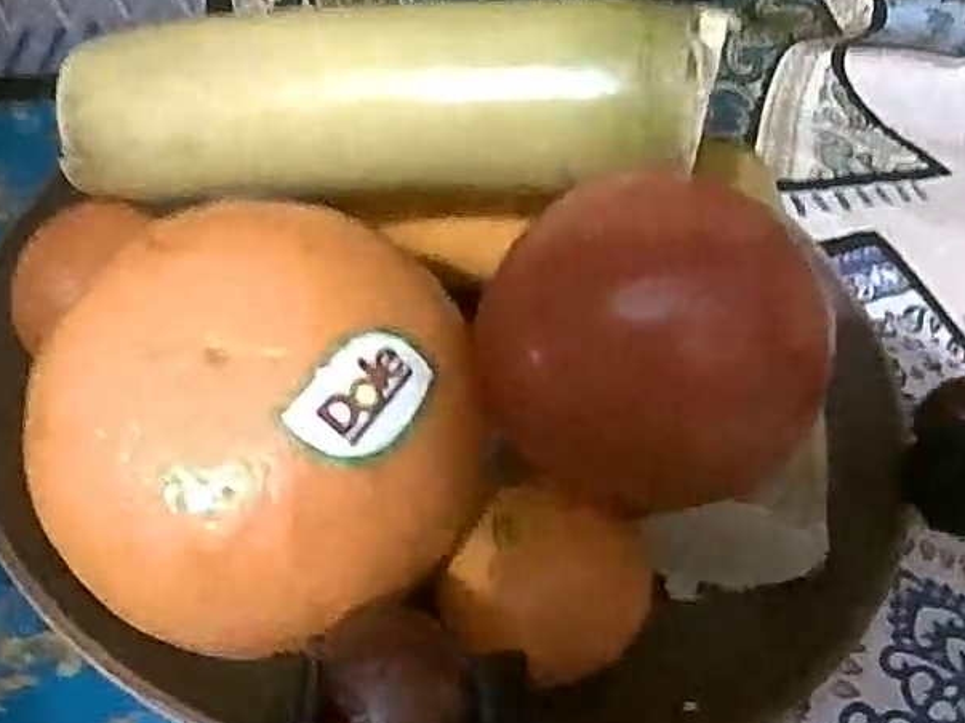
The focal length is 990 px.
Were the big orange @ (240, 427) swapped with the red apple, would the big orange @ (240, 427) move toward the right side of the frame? yes
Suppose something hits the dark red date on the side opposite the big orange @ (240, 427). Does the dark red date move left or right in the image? left
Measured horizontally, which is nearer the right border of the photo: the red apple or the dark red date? the red apple
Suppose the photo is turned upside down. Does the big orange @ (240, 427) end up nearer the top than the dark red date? no
